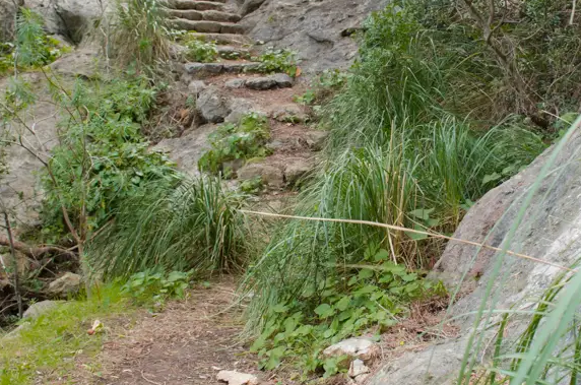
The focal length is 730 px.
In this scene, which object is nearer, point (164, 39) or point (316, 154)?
point (316, 154)

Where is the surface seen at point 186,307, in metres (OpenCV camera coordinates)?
(-0.61, 0.68, 4.55)

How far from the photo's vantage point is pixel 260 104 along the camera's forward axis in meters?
7.39

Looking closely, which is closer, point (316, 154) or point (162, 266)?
point (162, 266)

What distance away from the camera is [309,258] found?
3.97 metres

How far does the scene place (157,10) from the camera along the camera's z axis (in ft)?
27.5

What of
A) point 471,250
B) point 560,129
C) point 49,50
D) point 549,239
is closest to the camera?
point 549,239

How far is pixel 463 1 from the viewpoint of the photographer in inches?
216

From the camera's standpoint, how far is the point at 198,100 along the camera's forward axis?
757 cm

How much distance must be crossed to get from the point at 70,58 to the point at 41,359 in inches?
209

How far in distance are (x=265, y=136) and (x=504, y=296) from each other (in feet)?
13.5

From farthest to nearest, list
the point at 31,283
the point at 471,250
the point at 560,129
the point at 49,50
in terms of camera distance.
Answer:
1. the point at 49,50
2. the point at 31,283
3. the point at 560,129
4. the point at 471,250

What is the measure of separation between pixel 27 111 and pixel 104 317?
145 inches

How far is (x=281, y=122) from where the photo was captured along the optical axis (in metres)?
7.03

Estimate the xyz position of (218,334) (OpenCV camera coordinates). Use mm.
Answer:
(-382, 771, 4134)

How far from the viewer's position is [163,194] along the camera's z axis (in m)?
5.53

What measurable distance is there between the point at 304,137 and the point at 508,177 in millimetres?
2530

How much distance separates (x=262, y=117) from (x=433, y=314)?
369 centimetres

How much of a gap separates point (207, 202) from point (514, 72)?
2362mm

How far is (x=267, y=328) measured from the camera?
3.81 m

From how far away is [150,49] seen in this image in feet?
26.8

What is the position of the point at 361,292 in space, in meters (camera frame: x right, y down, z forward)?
(0.36, 0.50, 3.70)

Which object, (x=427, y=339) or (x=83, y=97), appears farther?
(x=83, y=97)
